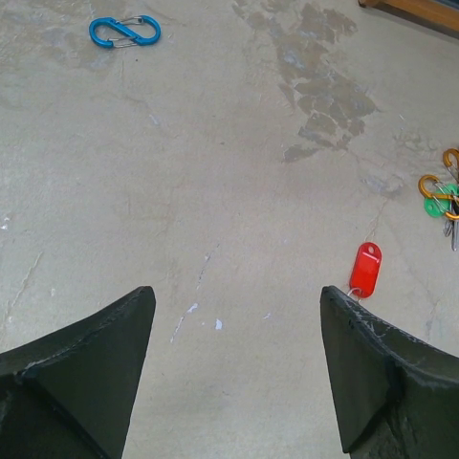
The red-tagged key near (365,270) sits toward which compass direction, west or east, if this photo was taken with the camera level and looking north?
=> East
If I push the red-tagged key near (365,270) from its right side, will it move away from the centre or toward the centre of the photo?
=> Toward the centre
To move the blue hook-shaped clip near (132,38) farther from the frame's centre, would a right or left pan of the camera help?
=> Right
